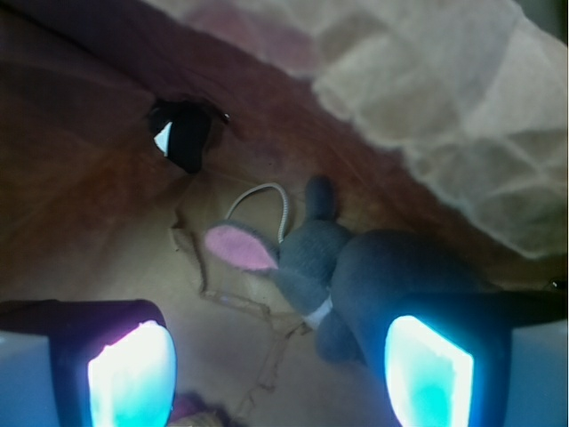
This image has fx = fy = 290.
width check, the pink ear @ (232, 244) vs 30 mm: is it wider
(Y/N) N.
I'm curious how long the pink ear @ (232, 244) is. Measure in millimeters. 27 mm.
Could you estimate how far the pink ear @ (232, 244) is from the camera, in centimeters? Around 10.1 cm.
